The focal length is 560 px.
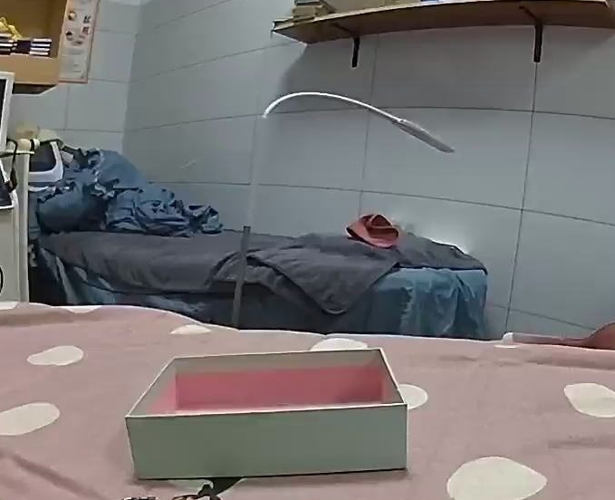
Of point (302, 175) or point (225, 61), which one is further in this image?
point (225, 61)

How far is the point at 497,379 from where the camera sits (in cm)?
52.7

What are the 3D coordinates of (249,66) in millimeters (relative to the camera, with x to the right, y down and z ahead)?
(-266, -814, 2357)

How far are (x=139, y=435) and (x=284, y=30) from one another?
1.87m

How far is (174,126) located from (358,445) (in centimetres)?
261.2

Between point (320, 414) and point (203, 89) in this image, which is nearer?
point (320, 414)

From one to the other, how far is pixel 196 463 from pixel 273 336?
0.37m

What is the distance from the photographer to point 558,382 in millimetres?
499

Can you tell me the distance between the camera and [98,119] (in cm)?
300.1

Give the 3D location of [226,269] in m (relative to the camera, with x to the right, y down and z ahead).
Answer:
(-0.186, 0.042, 1.280)

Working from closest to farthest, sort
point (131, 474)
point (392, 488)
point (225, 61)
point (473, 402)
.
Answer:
1. point (392, 488)
2. point (131, 474)
3. point (473, 402)
4. point (225, 61)

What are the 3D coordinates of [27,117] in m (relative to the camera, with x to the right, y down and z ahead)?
(-1.500, -0.774, 2.676)

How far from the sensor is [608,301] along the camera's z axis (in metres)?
1.36

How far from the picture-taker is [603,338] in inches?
25.51

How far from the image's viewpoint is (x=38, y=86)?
1.87 metres

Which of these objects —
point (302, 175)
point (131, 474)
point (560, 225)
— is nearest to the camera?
point (131, 474)

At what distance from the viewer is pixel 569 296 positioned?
4.724 feet

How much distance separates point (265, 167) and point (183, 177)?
60.2 cm

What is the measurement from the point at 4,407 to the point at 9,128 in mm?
2486

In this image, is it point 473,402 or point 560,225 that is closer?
point 473,402

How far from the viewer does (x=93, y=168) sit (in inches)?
83.82

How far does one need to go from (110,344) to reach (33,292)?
5.065 ft

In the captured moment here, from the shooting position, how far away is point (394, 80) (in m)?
1.84
